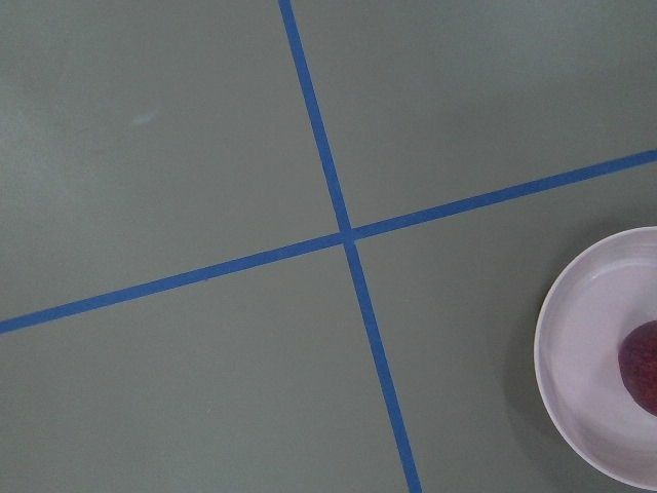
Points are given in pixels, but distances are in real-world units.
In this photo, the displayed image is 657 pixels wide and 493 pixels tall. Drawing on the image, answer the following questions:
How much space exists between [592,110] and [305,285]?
0.944ft

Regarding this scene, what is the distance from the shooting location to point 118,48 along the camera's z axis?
420 mm

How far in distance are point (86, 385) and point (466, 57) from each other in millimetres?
428

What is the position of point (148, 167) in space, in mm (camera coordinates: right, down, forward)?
(-156, -70, 412)

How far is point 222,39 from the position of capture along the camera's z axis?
1.372ft

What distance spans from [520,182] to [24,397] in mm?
458

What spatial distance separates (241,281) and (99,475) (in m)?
0.20

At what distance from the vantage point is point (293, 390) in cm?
39.6

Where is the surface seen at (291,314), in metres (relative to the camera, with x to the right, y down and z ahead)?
(-0.031, 0.056, 0.400)

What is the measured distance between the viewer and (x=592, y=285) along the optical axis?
15.35 inches

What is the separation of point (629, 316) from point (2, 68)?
0.58 meters

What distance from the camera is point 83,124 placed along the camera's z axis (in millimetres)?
415

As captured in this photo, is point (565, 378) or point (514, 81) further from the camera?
point (514, 81)

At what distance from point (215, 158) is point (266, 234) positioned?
80 millimetres

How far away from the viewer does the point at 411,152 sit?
408 mm

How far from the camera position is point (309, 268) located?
0.40 metres

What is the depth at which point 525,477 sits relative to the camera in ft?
1.27

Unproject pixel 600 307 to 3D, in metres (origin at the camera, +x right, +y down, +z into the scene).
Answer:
(0.222, 0.048, 0.389)

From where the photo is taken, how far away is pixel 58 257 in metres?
0.41

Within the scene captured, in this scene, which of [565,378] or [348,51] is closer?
[565,378]
